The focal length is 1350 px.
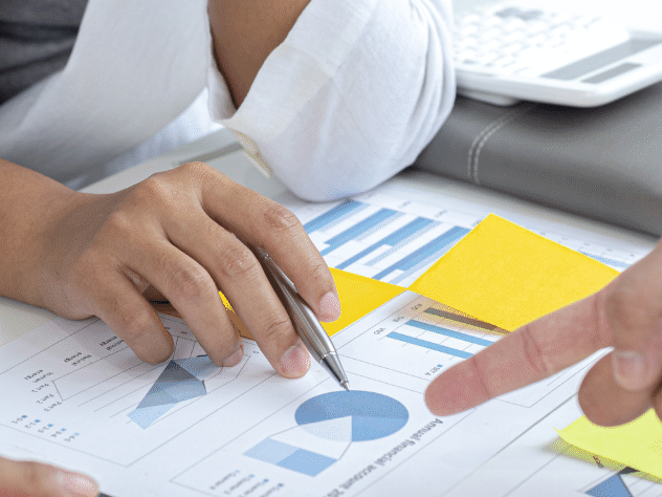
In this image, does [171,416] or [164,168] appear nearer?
[171,416]

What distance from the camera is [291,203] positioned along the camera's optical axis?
3.35 feet

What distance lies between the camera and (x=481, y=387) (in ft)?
2.20

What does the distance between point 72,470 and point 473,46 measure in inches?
24.7

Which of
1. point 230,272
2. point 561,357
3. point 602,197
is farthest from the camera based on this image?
point 602,197

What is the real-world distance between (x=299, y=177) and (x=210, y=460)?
1.19ft

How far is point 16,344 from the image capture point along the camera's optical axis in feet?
2.66

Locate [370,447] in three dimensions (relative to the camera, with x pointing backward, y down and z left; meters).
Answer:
(-0.70, 0.10, -0.02)

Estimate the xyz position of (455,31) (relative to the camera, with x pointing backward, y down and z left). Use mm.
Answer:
(-1210, -188, -107)

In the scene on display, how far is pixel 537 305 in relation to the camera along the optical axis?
0.83m

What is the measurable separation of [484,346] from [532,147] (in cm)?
25

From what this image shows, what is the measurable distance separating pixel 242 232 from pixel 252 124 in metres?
0.17

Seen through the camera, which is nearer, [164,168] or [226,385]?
[226,385]

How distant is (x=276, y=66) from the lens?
0.98 m

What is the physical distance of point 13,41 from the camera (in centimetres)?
120

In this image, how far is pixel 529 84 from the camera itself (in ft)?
3.47

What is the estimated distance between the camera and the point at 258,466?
675 millimetres

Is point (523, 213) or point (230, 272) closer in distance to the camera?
point (230, 272)

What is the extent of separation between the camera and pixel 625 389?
636 mm

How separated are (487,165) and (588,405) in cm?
40

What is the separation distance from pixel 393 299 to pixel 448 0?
347mm

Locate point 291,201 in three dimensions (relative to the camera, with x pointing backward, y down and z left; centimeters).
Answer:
(-103, -3, 3)

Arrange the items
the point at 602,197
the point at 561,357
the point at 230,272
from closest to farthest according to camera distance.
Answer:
the point at 561,357 → the point at 230,272 → the point at 602,197
